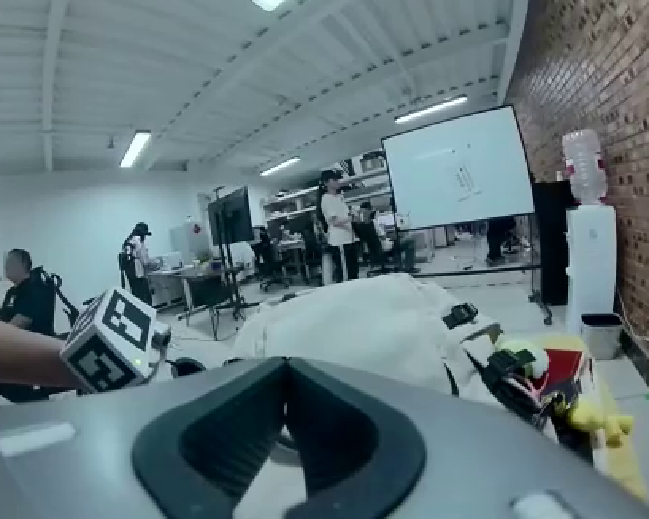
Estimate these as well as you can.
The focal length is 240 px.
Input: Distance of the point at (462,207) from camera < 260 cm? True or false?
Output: True
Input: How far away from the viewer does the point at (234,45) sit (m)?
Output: 1.67 m
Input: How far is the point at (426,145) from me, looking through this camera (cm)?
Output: 190 cm
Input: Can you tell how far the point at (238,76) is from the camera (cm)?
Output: 197 cm
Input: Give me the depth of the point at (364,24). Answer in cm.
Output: 175 cm
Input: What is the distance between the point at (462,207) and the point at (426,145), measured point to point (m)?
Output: 0.61 m
